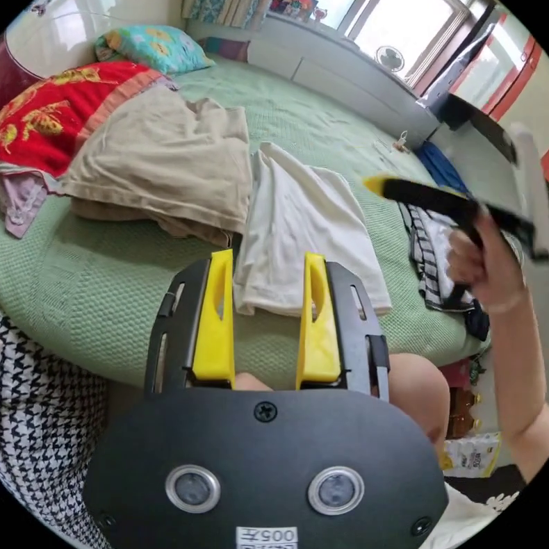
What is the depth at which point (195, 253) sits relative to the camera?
28.1 centimetres

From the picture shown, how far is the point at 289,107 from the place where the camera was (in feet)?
2.213

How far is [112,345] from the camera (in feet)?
0.646

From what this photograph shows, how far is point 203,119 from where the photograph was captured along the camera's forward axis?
33.1 centimetres

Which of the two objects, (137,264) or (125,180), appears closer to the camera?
(125,180)

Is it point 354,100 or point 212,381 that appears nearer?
point 212,381

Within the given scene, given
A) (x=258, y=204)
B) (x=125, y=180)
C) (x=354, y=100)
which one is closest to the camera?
(x=125, y=180)

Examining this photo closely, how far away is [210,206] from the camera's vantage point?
249 mm

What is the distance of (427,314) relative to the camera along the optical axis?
1.410 feet

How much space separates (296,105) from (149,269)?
99.4 cm

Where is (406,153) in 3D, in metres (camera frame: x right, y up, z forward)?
(1.124, 0.996, 1.236)

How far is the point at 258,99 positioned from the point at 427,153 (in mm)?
1769

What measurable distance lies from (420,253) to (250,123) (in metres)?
0.653

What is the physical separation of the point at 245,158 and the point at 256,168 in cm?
4.1

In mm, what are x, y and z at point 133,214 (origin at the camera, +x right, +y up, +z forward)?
(-207, 86, 234)

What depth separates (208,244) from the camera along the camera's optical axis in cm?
29.3

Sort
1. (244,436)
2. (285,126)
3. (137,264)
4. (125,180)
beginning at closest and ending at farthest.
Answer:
(244,436) < (125,180) < (137,264) < (285,126)

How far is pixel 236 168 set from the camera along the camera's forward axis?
288 millimetres

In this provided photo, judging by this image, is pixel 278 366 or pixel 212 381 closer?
pixel 212 381

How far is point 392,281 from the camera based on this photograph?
1.429 ft

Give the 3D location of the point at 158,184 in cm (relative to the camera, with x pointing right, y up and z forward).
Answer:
(-15.7, 11.9, 21.8)

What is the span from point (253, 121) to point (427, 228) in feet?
2.182

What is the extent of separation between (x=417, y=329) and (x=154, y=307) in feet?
1.791
